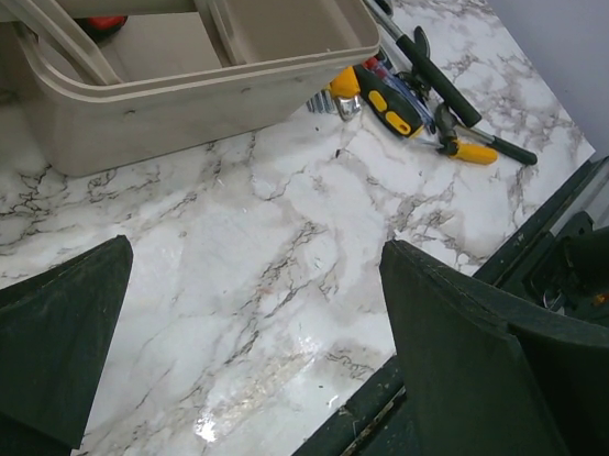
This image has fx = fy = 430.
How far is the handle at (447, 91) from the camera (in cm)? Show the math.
Physical size ~ 12.7 cm
Edge pixels: (399, 38), (476, 123)
Size in pixels = sqrt((476 - 399)**2 + (123 - 38)**2) = 115 px
Depth = focal length * physical size / size in pixels = 430 * 12.7 / 115 = 47.5 cm
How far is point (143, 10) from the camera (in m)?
0.175
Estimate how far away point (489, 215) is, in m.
0.456
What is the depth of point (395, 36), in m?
0.482
